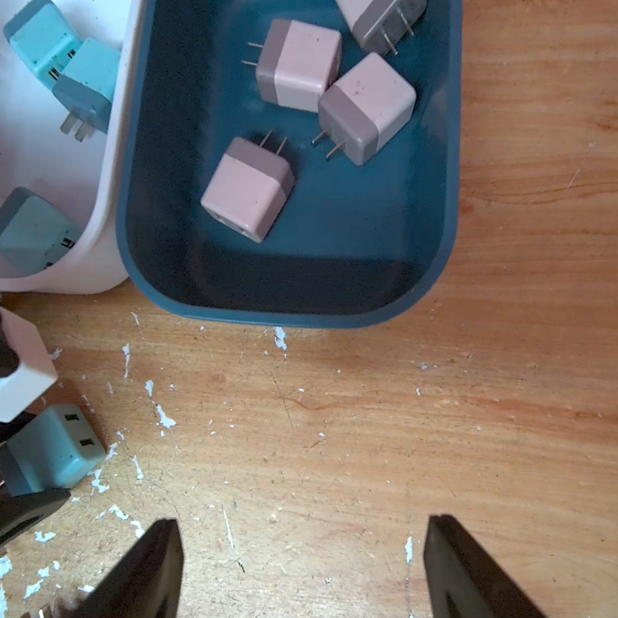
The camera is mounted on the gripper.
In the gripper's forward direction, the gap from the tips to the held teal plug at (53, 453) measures 4 inches.
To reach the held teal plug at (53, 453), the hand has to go left.
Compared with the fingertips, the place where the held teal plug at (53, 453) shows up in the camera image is higher.
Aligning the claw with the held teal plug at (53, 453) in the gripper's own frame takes 6 inches left and 3 inches down.
